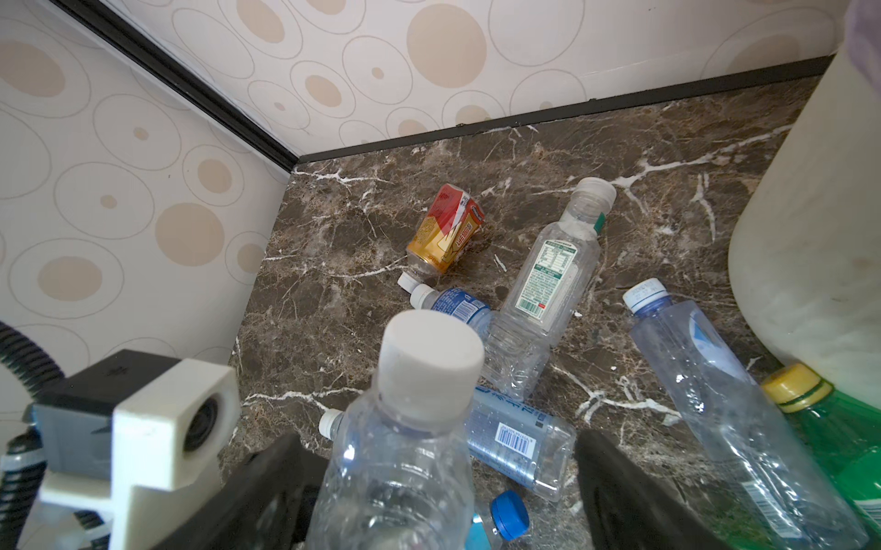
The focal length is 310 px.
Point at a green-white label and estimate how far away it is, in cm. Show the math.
Location: (558, 253)
Edges: (527, 313), (563, 241)
Size in the image = √((563 − 527)² + (313 − 241)²) = 80 px
Physical size ≈ 7.4 cm
Distance = focal length × physical size / size in the image = 310 × 7.4 / 80 = 28.7 cm
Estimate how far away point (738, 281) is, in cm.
25.5
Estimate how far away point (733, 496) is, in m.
0.237
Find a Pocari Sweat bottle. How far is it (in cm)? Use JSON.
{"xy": [741, 430], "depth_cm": 21.0}
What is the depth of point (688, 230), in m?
0.303
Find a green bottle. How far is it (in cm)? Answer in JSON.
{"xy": [790, 386], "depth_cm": 21.2}
